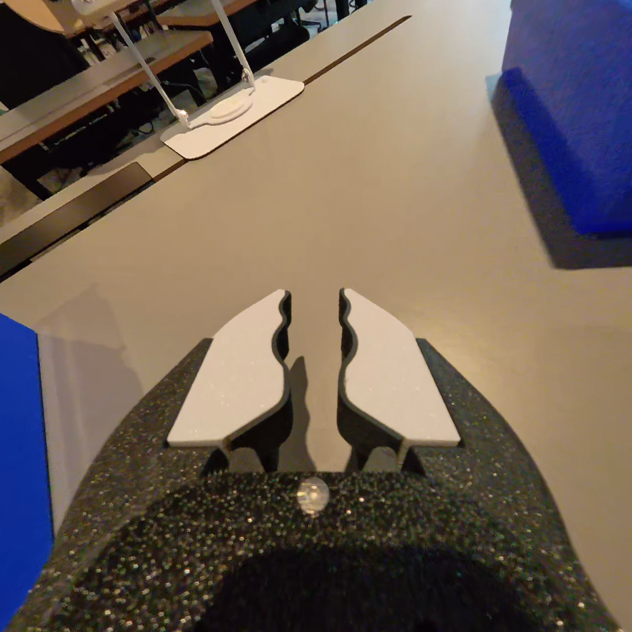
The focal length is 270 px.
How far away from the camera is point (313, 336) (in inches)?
7.50

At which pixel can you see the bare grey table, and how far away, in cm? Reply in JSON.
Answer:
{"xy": [342, 205], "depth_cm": 25.7}

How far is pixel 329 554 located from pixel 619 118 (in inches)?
9.08

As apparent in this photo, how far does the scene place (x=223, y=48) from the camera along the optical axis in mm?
1580

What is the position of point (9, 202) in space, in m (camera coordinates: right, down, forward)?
(-3.210, -1.184, 2.776)

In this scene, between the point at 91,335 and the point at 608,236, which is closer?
the point at 608,236

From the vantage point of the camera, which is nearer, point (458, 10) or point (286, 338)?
point (286, 338)

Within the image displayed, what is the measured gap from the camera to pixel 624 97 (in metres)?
0.13

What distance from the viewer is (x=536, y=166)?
221 millimetres

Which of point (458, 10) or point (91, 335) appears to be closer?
point (91, 335)

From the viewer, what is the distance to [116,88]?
44.85 inches

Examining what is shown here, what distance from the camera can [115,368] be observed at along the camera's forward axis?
0.22 meters

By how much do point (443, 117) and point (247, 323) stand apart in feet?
1.09

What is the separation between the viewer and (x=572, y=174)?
18.1 cm

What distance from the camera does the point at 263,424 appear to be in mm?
67

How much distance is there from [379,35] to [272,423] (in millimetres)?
676

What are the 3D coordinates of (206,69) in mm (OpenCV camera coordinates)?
(-969, -2184, 2348)

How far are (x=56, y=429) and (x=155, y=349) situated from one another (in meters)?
0.09
